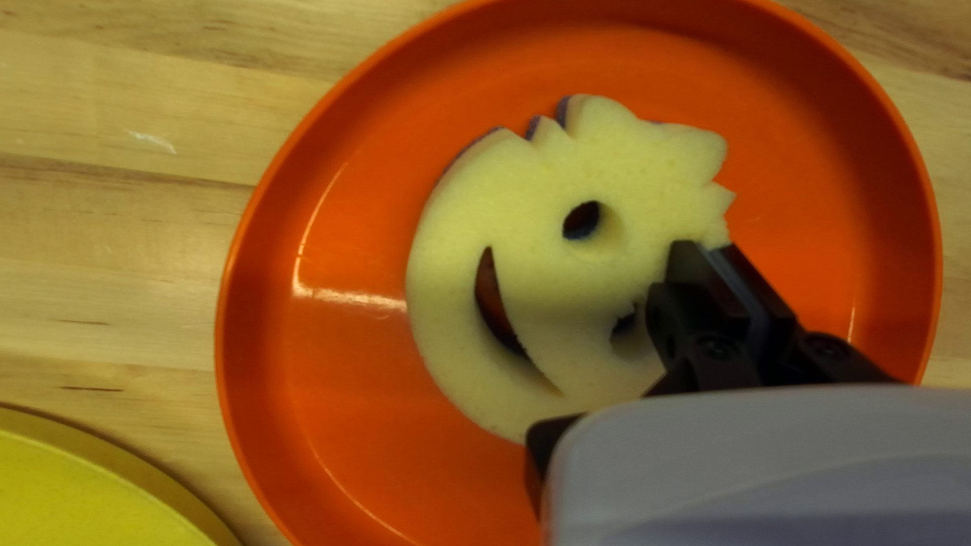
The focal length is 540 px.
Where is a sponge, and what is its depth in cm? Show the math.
Pixel: (526, 223)
Endpoints: (476, 422), (633, 114)
Size in the image = √((633 − 476)² + (422 − 114)²) = 346 px
Real size ≈ 10.3 cm
Distance from the camera = focal length × real size / size in the image = 540 × 10.3 / 346 = 16.1 cm
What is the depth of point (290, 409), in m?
0.190
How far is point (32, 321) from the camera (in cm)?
18.5
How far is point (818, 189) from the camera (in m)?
0.189
